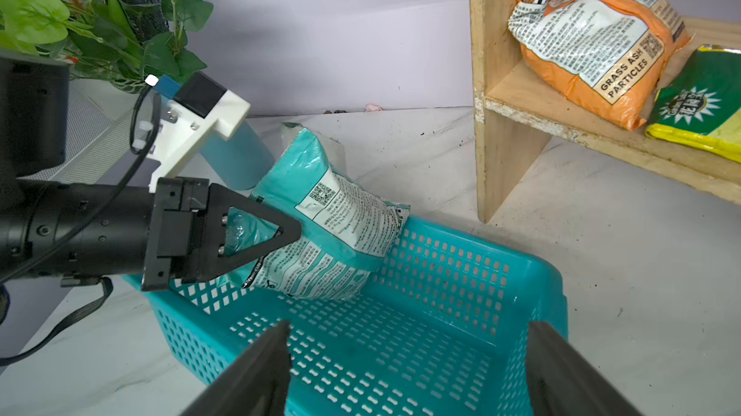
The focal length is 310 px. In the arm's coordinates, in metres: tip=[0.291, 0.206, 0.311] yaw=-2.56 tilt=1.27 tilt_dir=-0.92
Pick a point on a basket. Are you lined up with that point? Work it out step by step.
Basket: at (406, 370)
Spot straight below the gripper: below the image
Error right in the image ~ -0.046 m
Error up in the image ~ 0.046 m
Image right, in the arm's axes = (cos(yaw), sin(yaw)) = (cos(-2.56), sin(-2.56)) = (-0.836, -0.549)
Image up, in the arm's axes = (-sin(yaw), cos(yaw)) = (0.549, -0.836)
Move = error right * image right + error up * image up = -0.046 * (-0.836, -0.549) + 0.046 * (0.549, -0.836) = (0.064, -0.013) m
Target = tip + move = (0.291, 0.206) + (0.064, -0.013) = (0.355, 0.193) m
Distance to move = sqrt(0.064**2 + (-0.013)**2) = 0.065 m
Lined up (within 0.02 m)? 0.065 >= 0.02, so no
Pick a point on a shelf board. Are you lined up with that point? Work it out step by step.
Shelf board: at (523, 97)
Spot straight below the gripper: below the image
Error right in the image ~ 0.093 m
Error up in the image ~ 0.209 m
Image right, in the arm's axes = (cos(yaw), sin(yaw)) = (cos(-2.56), sin(-2.56)) = (-0.836, -0.549)
Image up, in the arm's axes = (-sin(yaw), cos(yaw)) = (0.549, -0.836)
Move = error right * image right + error up * image up = 0.093 * (-0.836, -0.549) + 0.209 * (0.549, -0.836) = (0.037, -0.226) m
Target = tip + move = (0.291, 0.206) + (0.037, -0.226) = (0.328, -0.020) m
Distance to move = sqrt(0.037**2 + (-0.226)**2) = 0.229 m
Lined up (within 0.02 m)? 0.229 >= 0.02, so no
